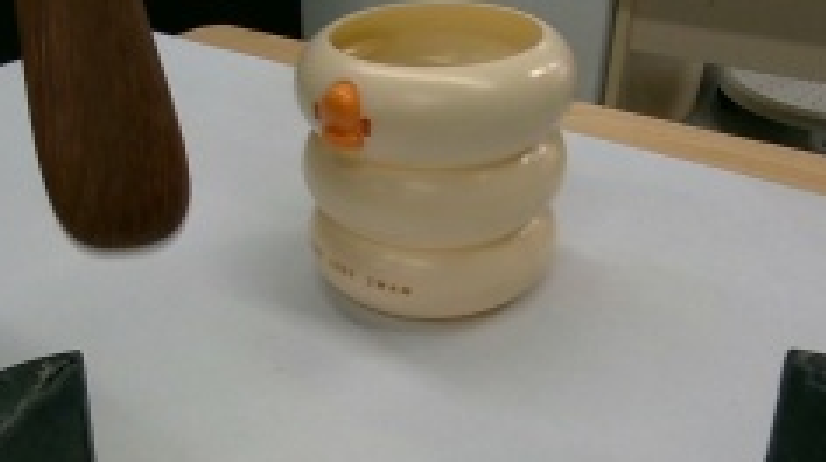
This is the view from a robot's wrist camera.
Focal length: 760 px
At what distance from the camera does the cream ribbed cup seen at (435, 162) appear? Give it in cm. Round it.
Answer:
26
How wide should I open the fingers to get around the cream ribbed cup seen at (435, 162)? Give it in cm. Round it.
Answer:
10
